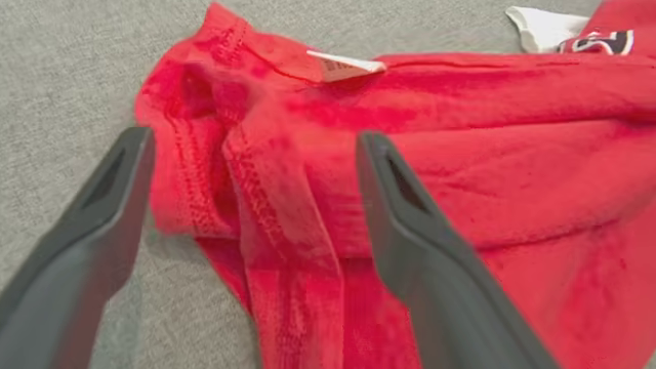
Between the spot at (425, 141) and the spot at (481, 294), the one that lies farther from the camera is the spot at (425, 141).
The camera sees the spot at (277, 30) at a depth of 22 cm.
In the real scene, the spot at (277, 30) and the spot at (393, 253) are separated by 16 cm, point to point.
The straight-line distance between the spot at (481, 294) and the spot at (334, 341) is 8 cm.
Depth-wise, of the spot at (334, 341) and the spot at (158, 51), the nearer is the spot at (334, 341).
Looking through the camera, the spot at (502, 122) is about 19 cm away.
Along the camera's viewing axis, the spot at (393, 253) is 9 cm out.
